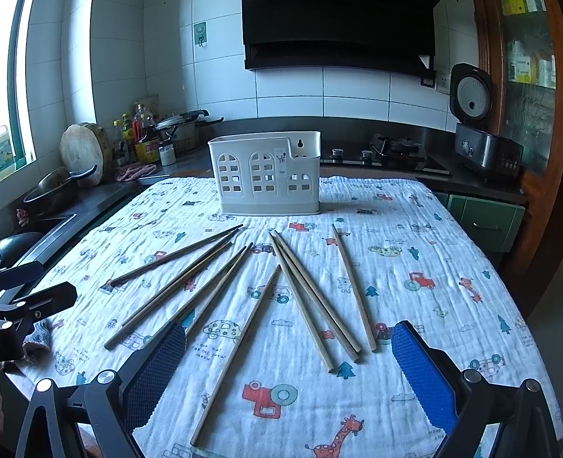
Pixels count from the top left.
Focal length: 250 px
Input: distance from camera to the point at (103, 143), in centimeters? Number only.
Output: 78.1
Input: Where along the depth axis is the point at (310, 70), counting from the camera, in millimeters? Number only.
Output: 1060
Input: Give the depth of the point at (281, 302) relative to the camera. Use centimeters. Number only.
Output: 27.6
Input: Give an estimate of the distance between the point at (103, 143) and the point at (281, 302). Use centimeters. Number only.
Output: 96.3
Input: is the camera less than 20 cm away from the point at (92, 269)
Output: Nope.
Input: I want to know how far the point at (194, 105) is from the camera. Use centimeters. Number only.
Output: 121.8
